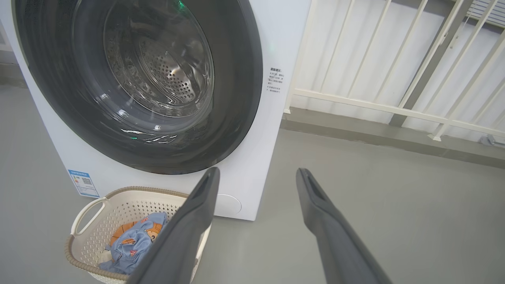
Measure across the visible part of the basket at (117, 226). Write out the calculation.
True size ≈ 22.1 cm
Opposite edges: (85, 270), (146, 187)
Size in pixels = √((146 − 85)² + (270 − 187)²) = 103 px
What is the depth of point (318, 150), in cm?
106.1
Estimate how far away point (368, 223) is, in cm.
70.0
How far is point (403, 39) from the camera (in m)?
1.023
